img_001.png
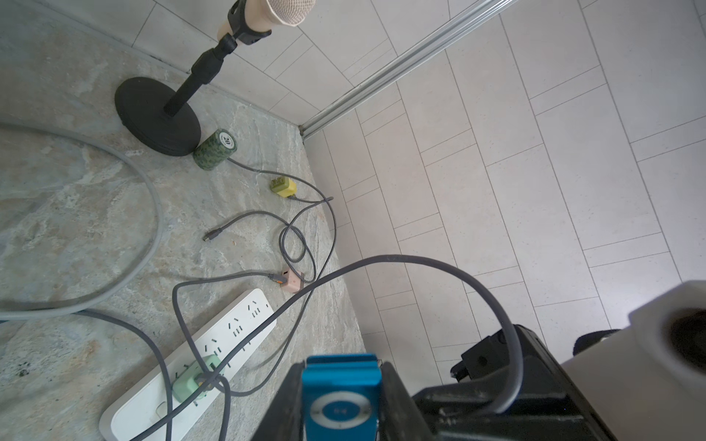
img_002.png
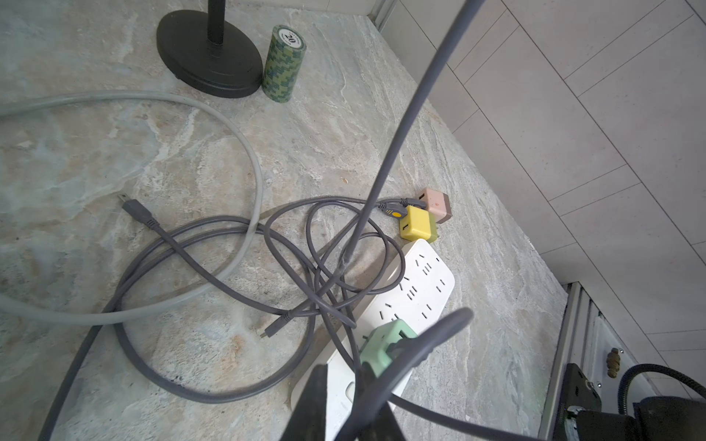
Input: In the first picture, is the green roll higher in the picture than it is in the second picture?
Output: No
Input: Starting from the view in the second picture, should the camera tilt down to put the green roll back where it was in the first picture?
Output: No
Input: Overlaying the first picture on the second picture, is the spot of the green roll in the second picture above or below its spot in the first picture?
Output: Above
